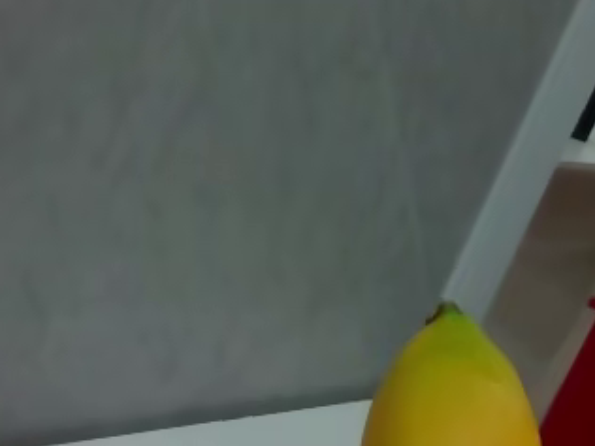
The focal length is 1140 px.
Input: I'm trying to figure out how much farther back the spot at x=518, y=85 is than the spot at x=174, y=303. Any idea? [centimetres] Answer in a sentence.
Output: The spot at x=518, y=85 sits 12.1 centimetres further back.
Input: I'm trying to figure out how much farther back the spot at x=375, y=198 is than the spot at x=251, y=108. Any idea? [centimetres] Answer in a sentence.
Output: The spot at x=375, y=198 sits 11.1 centimetres further back.
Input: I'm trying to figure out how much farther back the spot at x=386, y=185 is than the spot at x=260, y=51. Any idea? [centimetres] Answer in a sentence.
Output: The spot at x=386, y=185 sits 12.8 centimetres further back.
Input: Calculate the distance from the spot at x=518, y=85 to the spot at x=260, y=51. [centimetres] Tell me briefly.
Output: Roughly 23.7 centimetres.
